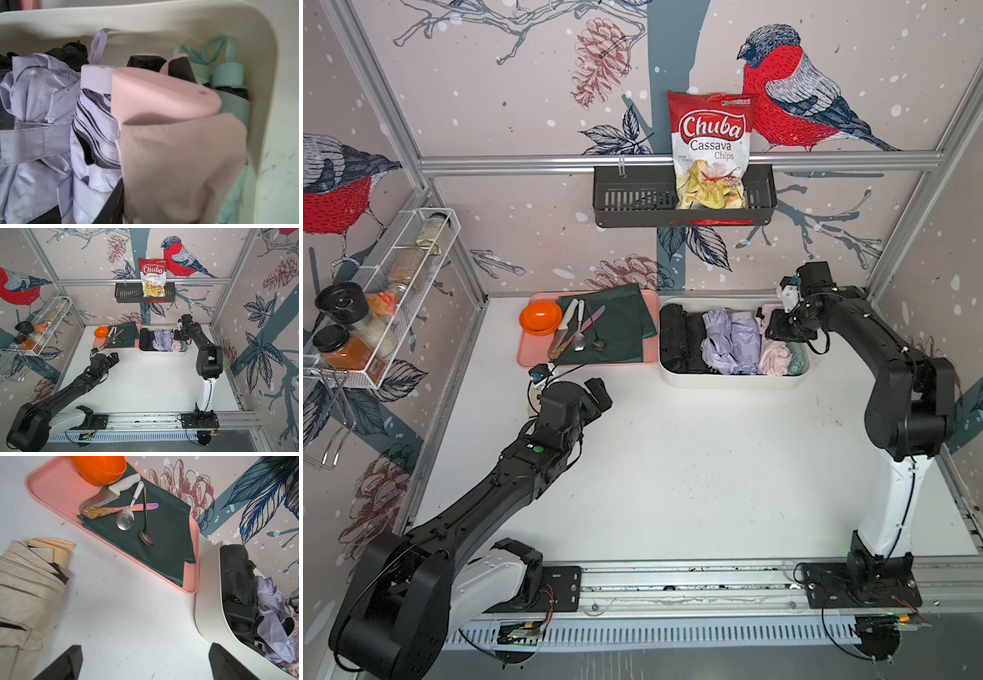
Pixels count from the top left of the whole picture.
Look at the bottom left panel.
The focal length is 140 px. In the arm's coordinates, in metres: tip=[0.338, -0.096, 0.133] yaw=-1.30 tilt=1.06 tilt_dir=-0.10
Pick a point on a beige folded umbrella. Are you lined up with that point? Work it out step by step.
Beige folded umbrella: pixel (8, 591)
Where the gripper would land if lowered straight down: (98, 649)
Gap right in the image: about -0.103 m
Gap up in the image: about 0.045 m
Image right, in the arm's axes = (cos(yaw), sin(yaw)) = (cos(-1.30), sin(-1.30)) = (0.267, -0.964)
Image up, in the arm's axes = (-sin(yaw), cos(yaw)) = (0.964, 0.267)
Move = gap right * image right + gap up * image up = -0.103 * (0.267, -0.964) + 0.045 * (0.964, 0.267) = (0.016, 0.111) m
New position = tip + move = (0.338, -0.096) + (0.016, 0.111) = (0.354, 0.015) m
Distance to move = sqrt(0.016^2 + 0.111^2) = 0.112 m
Lined up (within 0.02 m)? 0.112 >= 0.02, so no
